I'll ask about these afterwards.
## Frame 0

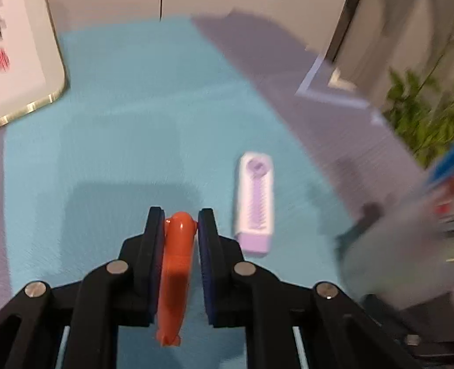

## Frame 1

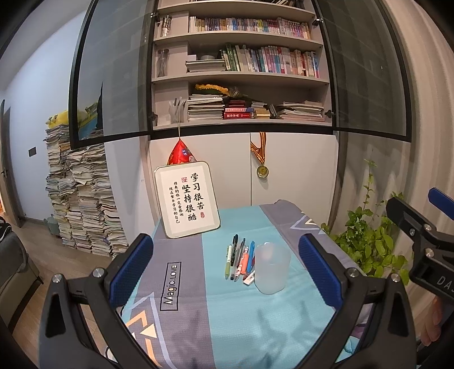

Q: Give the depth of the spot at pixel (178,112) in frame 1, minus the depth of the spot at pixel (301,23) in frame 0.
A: 19.6 centimetres
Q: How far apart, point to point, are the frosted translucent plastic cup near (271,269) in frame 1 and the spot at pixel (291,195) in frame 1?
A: approximately 71.4 centimetres
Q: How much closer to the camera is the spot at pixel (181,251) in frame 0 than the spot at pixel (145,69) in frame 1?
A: 56.4 centimetres
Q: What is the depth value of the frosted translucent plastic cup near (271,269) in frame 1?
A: approximately 29.4 centimetres
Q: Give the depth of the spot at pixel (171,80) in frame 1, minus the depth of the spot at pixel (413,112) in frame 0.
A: 35.5 centimetres
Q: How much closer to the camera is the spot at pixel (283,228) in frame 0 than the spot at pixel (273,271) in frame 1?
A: 10.5 centimetres
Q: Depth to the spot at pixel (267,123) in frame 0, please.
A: approximately 24.7 centimetres
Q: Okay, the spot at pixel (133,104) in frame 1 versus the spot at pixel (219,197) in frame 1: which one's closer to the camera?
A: the spot at pixel (133,104) in frame 1
